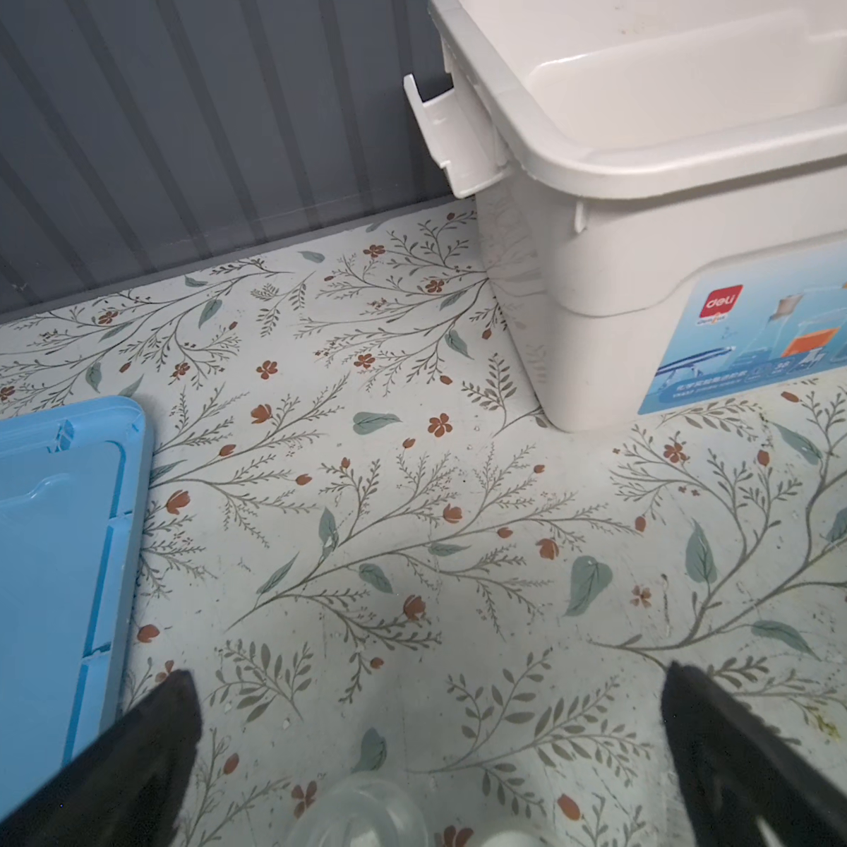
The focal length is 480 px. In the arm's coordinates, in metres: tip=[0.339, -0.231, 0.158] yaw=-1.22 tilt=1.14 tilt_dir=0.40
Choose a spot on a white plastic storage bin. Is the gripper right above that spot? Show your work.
White plastic storage bin: at (758, 181)
Where the gripper would land: (462, 769)
Gap right in the image ≈ 0.115 m
Gap up in the image ≈ 0.140 m
Image right, in the arm's axes = (cos(yaw), sin(yaw)) = (cos(-1.22), sin(-1.22)) = (0.344, -0.939)
Image up, in the arm's axes = (-sin(yaw), cos(yaw)) = (0.939, 0.344)
Move = gap right × image right + gap up × image up = 0.115 × (0.344, -0.939) + 0.140 × (0.939, 0.344) = (0.171, -0.060) m
Goal = tip + move = (0.339, -0.231) + (0.171, -0.060) = (0.510, -0.291) m
Distance to move = √(0.171² + (-0.060)²) = 0.181 m
Lined up (within 0.02 m)? 0.181 ≥ 0.02, so no
